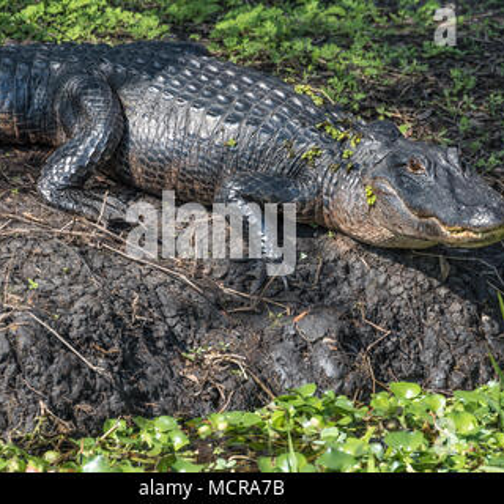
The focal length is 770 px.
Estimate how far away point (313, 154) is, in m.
4.613
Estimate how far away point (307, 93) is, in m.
5.031
